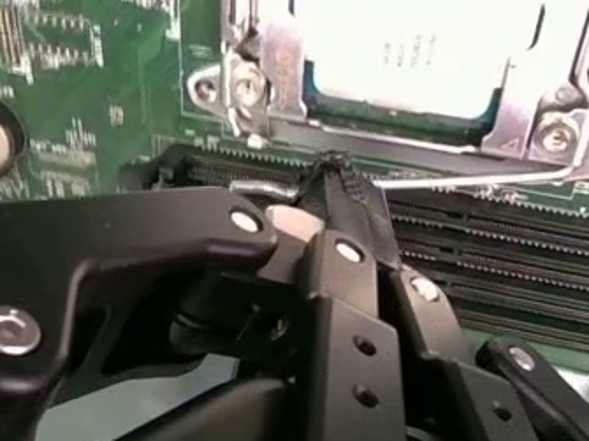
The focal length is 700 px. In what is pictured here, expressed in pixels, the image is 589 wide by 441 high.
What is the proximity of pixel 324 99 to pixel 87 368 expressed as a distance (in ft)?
0.283

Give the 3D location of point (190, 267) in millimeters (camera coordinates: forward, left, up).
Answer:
(105, 16, -7)

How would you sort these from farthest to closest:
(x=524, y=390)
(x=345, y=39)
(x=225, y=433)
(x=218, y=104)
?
(x=218, y=104) → (x=345, y=39) → (x=524, y=390) → (x=225, y=433)

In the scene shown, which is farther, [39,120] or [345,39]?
[39,120]

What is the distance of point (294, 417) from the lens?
0.082 metres

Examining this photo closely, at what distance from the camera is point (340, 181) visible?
5.91 inches

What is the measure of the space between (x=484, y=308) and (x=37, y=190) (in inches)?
5.22

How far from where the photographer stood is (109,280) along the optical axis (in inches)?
3.64

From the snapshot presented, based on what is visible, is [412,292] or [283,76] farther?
[283,76]

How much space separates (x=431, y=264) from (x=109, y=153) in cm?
9.2

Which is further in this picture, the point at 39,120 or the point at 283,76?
the point at 39,120

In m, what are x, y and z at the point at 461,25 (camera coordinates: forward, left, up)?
(0.143, -0.034, 0.039)

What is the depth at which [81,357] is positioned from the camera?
9.5 cm

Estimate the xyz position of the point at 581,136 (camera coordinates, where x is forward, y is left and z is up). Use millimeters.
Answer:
(150, -62, 18)

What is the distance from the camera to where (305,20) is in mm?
151

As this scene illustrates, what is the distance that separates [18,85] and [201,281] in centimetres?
11.0

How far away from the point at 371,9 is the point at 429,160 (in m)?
0.039

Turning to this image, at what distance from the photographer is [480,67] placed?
14.7cm

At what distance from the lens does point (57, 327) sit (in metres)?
0.078

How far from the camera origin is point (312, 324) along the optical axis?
3.88 inches

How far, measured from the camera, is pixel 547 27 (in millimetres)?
140

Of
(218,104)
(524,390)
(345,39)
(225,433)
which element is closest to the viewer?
(225,433)
